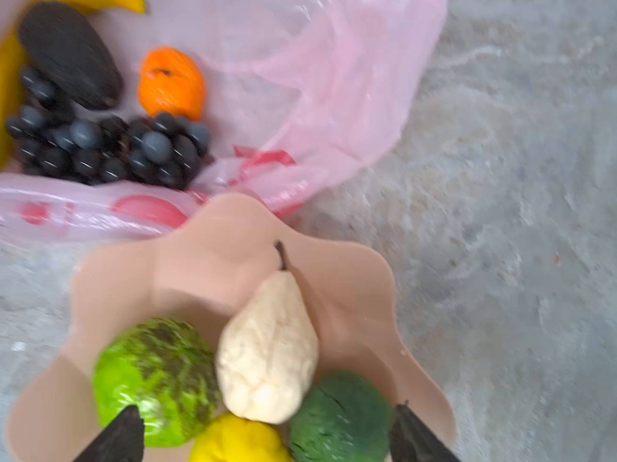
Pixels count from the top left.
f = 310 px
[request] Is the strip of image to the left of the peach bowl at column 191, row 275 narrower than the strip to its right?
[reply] Yes.
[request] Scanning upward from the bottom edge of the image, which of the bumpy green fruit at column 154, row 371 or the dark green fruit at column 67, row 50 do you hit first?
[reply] The bumpy green fruit.
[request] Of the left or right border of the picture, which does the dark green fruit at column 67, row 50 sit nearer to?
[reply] Left.
